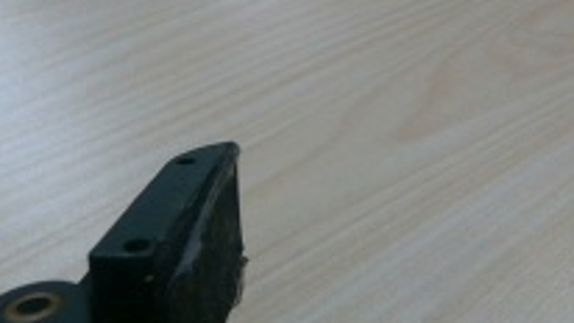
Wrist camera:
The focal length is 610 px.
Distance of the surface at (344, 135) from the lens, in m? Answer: 0.193
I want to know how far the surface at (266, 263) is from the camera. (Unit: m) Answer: 0.157
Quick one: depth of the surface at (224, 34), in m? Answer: 0.247
